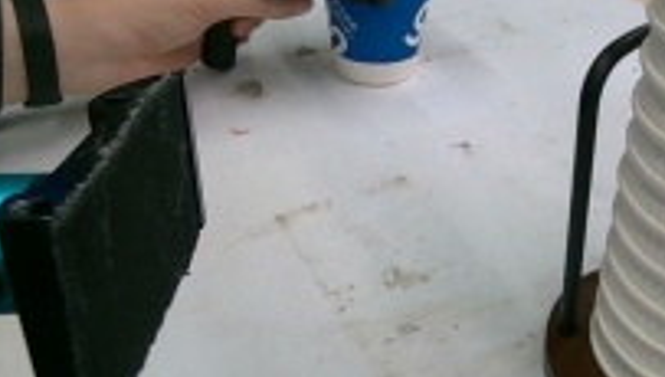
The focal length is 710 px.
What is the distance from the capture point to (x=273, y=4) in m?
0.43

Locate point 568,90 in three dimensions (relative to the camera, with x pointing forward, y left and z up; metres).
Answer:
(0.458, -0.157, 0.065)

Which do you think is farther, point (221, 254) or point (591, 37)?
point (591, 37)

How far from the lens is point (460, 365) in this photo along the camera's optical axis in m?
0.28

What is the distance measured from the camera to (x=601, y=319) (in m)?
0.25

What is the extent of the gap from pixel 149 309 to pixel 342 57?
0.39 meters

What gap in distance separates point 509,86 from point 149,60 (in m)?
0.23

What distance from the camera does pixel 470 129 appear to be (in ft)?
1.39

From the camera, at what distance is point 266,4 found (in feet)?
1.39

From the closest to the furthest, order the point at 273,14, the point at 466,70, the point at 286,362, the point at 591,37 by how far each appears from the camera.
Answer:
1. the point at 286,362
2. the point at 273,14
3. the point at 466,70
4. the point at 591,37

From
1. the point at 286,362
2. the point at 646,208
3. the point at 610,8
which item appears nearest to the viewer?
the point at 646,208

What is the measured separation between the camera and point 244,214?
0.37m

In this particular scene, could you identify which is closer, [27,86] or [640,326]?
[640,326]

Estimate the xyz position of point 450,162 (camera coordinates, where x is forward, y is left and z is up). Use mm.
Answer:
(397, -67, 15)

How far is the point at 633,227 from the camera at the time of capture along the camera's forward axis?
0.22 m

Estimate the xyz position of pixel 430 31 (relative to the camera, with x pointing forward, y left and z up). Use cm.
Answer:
(54.3, -7.7, 12.2)

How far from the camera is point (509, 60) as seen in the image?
495 millimetres

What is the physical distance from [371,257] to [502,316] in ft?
0.23

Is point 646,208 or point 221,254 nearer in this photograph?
point 646,208

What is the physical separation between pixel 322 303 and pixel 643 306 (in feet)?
0.45

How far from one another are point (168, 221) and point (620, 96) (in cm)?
41.1

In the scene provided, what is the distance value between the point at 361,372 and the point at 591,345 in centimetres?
8.9

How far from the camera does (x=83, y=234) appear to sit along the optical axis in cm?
7.6
